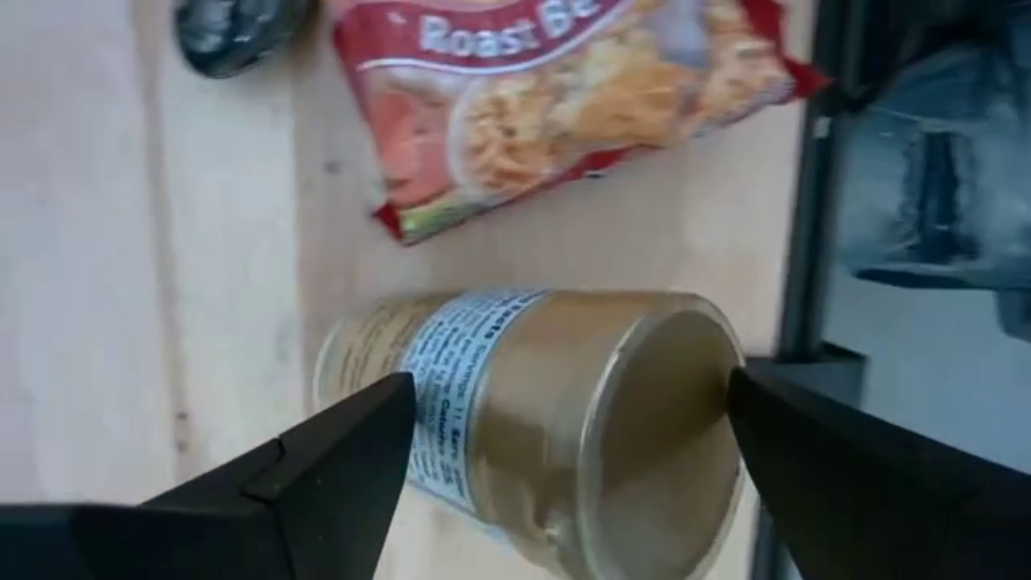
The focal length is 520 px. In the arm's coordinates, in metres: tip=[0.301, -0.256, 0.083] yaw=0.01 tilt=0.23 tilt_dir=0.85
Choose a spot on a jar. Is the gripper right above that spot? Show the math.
Jar: at (548, 421)
Where the gripper would land: (568, 385)
Error right in the image ≈ -0.008 m
Error up in the image ≈ 0.002 m
Image right, in the arm's axes = (cos(yaw), sin(yaw)) = (cos(0.01), sin(0.01)) = (1.000, 0.010)
Image up, in the arm's axes = (-sin(yaw), cos(yaw)) = (-0.010, 1.000)
Move = error right × image right + error up × image up = -0.008 × (1.000, 0.010) + 0.002 × (-0.010, 1.000) = (-0.008, 0.002) m
New position = tip + move = (0.301, -0.256) + (-0.008, 0.002) = (0.293, -0.254) m
Length of the move = √((-0.008)² + 0.002²) = 0.008 m
Lined up (within 0.02 m)? 0.008 < 0.02, so yes
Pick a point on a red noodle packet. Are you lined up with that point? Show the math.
Red noodle packet: at (563, 89)
Where the gripper would land: (568, 385)
Error right in the image ≈ 0.010 m
Error up in the image ≈ 0.069 m
Image right, in the arm's axes = (cos(yaw), sin(yaw)) = (cos(0.01), sin(0.01)) = (1.000, 0.010)
Image up, in the arm's axes = (-sin(yaw), cos(yaw)) = (-0.010, 1.000)
Move = error right × image right + error up × image up = 0.010 × (1.000, 0.010) + 0.069 × (-0.010, 1.000) = (0.009, 0.069) m
New position = tip + move = (0.301, -0.256) + (0.009, 0.069) = (0.310, -0.187) m
Length of the move = √(0.009² + 0.069²) = 0.070 m
Lined up (within 0.02 m)? 0.070 ≥ 0.02, so no
